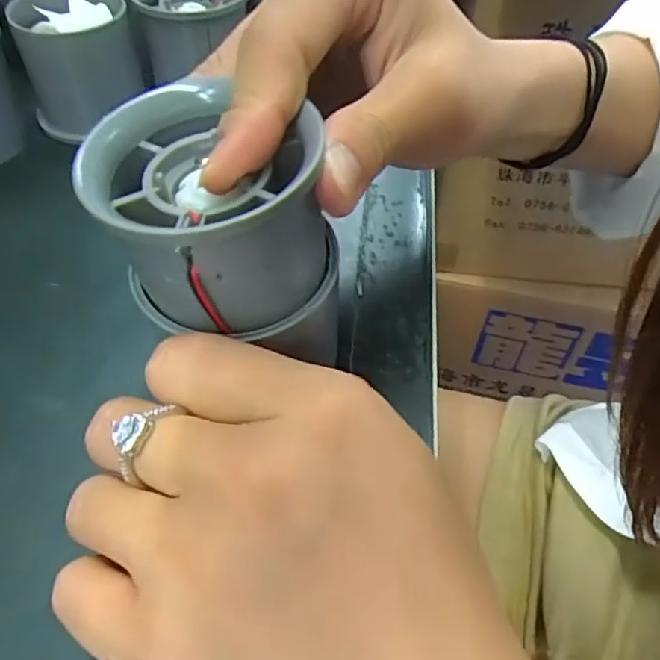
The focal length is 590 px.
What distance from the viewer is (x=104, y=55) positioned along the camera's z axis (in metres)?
0.261

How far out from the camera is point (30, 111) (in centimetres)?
27.3

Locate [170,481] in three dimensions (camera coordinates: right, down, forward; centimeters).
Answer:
(-3.1, 3.0, 11.8)

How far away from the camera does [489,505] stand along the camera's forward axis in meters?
0.349

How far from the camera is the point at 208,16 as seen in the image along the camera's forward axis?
0.854 feet

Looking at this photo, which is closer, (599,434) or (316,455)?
(316,455)

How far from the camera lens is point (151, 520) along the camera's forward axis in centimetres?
11.6

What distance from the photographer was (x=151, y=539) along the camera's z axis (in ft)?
0.373

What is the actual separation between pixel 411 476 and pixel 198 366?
0.051 meters

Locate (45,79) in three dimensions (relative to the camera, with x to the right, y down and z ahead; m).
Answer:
(-0.127, -0.111, 0.261)

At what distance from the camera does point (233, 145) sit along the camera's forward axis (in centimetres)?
12.6

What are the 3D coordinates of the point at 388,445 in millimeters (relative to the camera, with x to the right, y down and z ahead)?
(12, 24, 124)

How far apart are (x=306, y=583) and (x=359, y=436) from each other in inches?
1.16

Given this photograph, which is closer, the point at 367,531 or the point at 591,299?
the point at 367,531

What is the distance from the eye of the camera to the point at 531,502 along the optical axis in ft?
1.128

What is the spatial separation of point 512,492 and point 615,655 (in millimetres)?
90

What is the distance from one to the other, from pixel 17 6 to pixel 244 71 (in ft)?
0.625

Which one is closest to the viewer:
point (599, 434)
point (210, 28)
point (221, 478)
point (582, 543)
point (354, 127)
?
point (221, 478)

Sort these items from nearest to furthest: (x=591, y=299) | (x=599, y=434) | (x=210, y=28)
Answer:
(x=210, y=28) < (x=599, y=434) < (x=591, y=299)

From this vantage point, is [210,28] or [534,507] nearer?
[210,28]

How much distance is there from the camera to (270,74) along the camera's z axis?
13.1cm

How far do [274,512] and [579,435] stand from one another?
280 millimetres

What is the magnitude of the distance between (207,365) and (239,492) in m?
0.031
